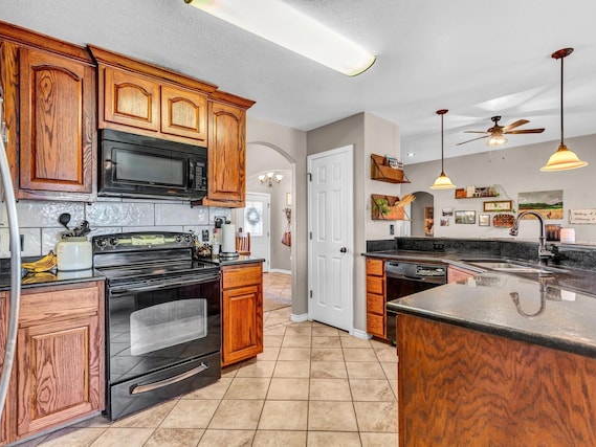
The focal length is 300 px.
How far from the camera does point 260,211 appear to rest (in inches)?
285

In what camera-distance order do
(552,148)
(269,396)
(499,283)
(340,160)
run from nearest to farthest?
(499,283), (269,396), (340,160), (552,148)

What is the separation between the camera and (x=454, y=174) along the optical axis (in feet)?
19.7

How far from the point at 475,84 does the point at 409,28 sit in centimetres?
119

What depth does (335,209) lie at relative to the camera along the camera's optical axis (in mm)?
3476

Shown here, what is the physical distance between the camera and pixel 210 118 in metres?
2.64

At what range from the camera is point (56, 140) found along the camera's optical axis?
1.94 m

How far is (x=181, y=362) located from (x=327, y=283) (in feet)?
6.20

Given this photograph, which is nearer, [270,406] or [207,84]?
[270,406]

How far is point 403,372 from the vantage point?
1.04 metres

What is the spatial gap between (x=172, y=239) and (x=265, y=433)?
1.65m

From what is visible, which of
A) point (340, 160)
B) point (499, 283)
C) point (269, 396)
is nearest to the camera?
point (499, 283)

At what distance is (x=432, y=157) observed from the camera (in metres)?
6.00

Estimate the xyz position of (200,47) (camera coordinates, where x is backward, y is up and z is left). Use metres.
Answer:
(-2.06, 1.20, 0.67)

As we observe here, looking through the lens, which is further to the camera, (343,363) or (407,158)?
(407,158)

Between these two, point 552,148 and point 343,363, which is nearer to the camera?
point 343,363

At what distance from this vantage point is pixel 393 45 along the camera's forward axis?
203 centimetres

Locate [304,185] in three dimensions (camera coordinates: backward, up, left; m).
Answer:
(-3.81, 0.48, -0.08)

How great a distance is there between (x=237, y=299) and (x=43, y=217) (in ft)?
4.89

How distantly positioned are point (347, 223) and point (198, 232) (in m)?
1.57

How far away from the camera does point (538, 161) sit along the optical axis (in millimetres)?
4942

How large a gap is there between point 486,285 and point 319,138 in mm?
2736

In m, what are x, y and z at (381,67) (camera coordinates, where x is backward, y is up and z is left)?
(-2.32, 1.20, -0.64)
